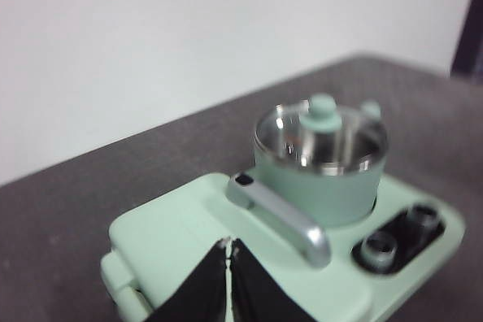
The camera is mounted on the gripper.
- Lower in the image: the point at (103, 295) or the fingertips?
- the point at (103, 295)
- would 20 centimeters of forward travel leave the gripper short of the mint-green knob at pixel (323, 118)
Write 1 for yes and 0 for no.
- 1
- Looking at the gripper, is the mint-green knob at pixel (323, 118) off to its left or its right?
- right
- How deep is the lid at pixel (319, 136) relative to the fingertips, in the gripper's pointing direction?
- 31.8 centimeters
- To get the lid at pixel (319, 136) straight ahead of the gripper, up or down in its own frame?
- down
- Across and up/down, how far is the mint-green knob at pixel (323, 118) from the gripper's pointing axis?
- 10.9 centimeters right, 3.1 centimeters down
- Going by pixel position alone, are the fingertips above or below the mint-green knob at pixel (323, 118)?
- below
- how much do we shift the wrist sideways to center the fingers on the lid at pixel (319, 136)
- 10.6 centimeters right
